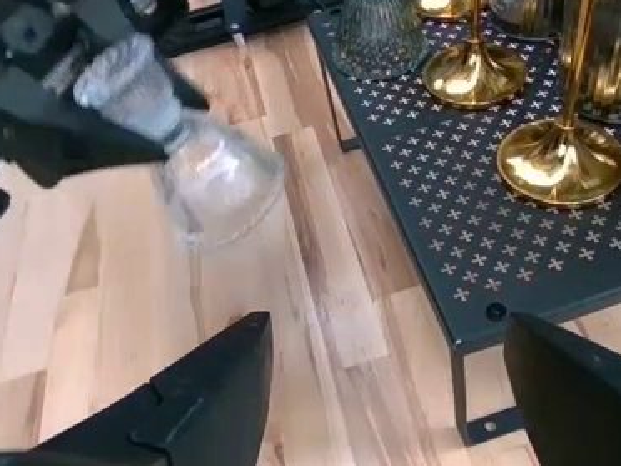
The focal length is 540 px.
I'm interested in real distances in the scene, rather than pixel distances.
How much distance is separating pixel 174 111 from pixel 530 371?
0.206 meters

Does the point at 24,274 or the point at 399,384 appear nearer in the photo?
the point at 399,384

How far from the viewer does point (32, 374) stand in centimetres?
45.0

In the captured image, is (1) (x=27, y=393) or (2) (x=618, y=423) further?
(1) (x=27, y=393)

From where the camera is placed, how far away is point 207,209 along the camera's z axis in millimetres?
277

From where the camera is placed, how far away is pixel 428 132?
0.328m

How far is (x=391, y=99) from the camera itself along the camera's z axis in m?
0.356

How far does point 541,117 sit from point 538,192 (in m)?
0.068

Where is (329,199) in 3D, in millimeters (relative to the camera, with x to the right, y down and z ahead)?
(19, -31, 501)

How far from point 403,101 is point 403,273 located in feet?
0.466

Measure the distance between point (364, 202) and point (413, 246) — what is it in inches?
8.52

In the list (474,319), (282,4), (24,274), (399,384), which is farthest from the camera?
(282,4)

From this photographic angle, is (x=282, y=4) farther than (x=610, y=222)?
Yes

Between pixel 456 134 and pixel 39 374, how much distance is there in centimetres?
37.4

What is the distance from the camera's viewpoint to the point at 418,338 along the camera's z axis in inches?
15.38

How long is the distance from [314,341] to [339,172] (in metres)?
0.180

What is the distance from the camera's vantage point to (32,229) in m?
0.567

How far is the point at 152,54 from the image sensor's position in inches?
9.52

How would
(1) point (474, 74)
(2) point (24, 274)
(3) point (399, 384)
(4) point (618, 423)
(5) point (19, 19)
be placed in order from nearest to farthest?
1. (4) point (618, 423)
2. (5) point (19, 19)
3. (1) point (474, 74)
4. (3) point (399, 384)
5. (2) point (24, 274)

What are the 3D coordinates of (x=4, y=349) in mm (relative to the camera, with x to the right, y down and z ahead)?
(-259, 99, 473)

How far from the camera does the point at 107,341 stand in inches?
17.86

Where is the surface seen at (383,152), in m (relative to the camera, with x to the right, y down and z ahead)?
(0.044, -0.048, 0.325)

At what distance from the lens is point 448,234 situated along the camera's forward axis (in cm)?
27.4
